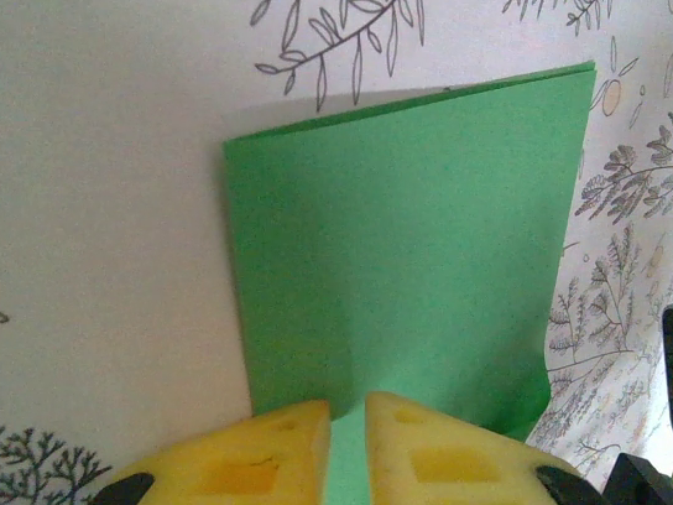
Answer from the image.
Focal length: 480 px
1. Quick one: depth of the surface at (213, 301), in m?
~0.069 metres
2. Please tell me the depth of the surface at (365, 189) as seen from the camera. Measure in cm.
~7.9 centimetres
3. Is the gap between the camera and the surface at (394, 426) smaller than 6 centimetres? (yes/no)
no
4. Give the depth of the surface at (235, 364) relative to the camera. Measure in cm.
~7.6 centimetres
